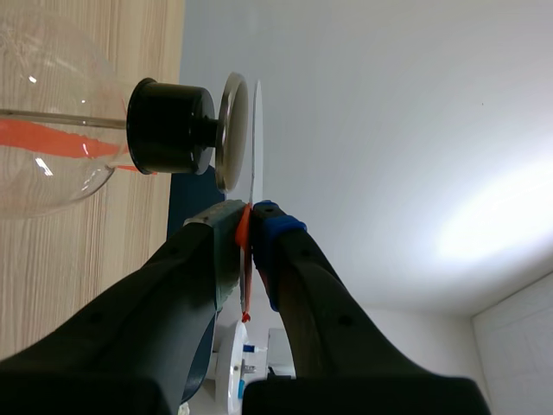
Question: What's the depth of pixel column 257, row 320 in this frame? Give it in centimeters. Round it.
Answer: 265 cm or so.

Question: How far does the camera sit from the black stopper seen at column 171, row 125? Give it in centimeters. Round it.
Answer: I'd estimate 12 cm.

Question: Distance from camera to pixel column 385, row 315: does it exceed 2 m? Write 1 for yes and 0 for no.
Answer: 1

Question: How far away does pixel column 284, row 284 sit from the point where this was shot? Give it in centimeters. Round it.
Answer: That's 9 cm.

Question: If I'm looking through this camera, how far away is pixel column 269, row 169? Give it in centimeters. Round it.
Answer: It's roughly 143 cm from the lens.

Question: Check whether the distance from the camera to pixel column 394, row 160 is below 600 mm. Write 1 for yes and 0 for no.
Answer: 0

